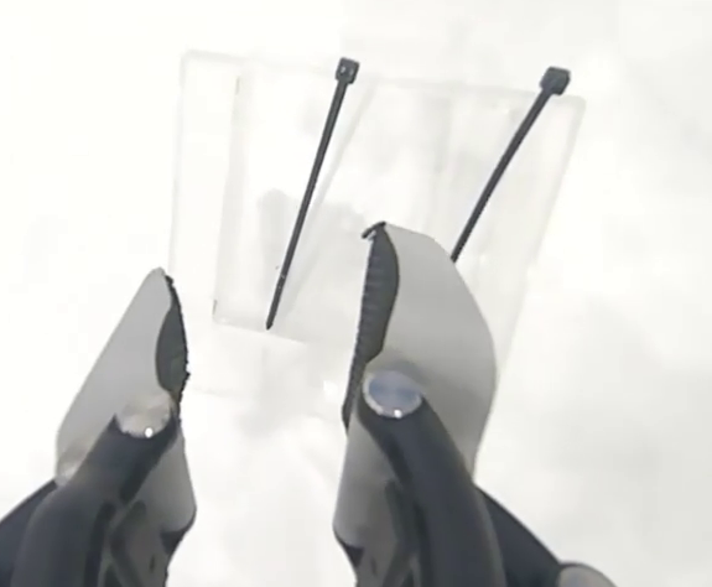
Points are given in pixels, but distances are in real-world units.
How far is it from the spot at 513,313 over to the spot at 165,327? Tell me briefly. Around 0.122 metres, point to point.
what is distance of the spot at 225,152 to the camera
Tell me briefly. Estimated at 0.174 metres.
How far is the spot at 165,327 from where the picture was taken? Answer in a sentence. The camera is 0.099 metres from the spot at 165,327.
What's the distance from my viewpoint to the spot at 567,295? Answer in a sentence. That's 0.183 metres.
